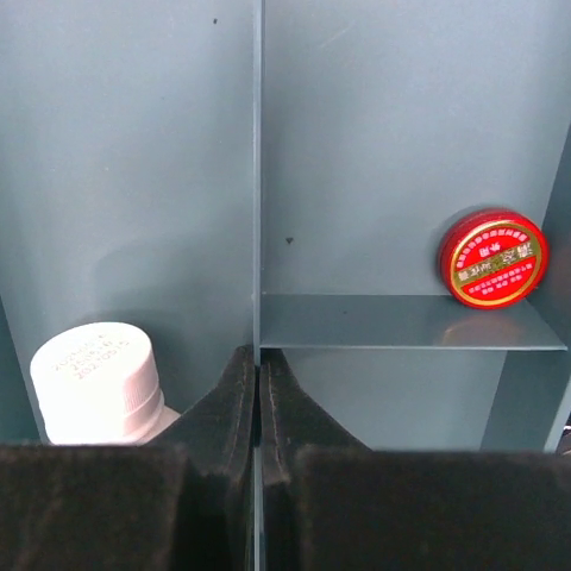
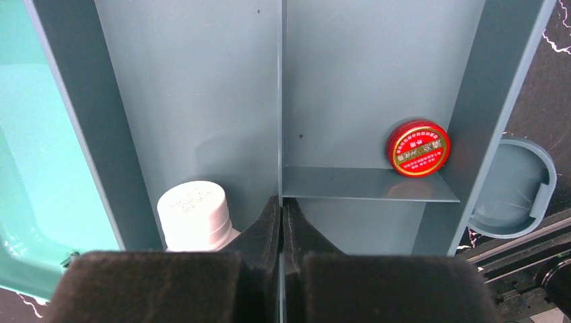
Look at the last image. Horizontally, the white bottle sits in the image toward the left.
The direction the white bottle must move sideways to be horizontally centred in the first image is right.
